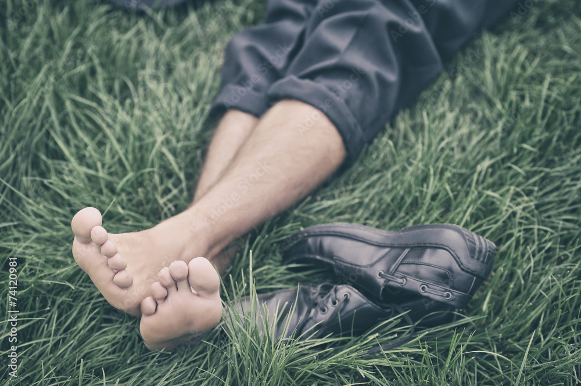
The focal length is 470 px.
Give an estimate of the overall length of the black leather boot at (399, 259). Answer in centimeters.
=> 28.0 centimetres
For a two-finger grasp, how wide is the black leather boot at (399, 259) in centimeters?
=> 10.5 centimetres
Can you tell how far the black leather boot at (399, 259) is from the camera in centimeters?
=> 65.6 centimetres
